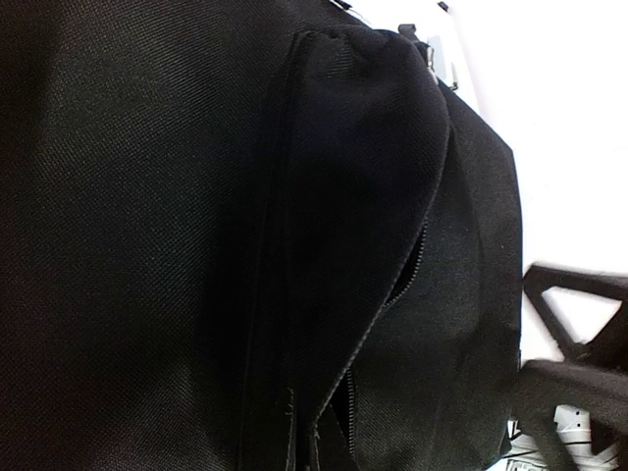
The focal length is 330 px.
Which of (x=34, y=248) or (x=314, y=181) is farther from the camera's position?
(x=314, y=181)

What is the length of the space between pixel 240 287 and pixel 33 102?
91 mm

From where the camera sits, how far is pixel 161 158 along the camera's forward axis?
9.7 centimetres

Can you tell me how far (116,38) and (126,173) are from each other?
0.151 ft

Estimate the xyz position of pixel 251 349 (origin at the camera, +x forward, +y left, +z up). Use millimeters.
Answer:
(113, 19, -43)

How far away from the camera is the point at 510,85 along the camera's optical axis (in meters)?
0.548

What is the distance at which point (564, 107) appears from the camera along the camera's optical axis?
0.474 meters

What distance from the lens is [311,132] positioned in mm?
125

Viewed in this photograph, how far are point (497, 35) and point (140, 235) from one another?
0.764m

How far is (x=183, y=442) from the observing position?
91 millimetres

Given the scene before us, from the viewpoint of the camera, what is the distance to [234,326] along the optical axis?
11.1 cm

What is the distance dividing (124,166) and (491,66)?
731 mm

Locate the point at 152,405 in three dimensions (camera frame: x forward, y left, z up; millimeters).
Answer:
(86, 47, -54)

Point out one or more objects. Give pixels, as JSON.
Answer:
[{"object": "zipper", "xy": [413, 265]}]

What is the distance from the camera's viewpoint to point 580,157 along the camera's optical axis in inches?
18.39

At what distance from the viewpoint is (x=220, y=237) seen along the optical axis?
11.0 centimetres

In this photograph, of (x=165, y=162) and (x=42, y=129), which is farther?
(x=165, y=162)

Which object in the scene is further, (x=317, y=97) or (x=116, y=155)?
(x=317, y=97)
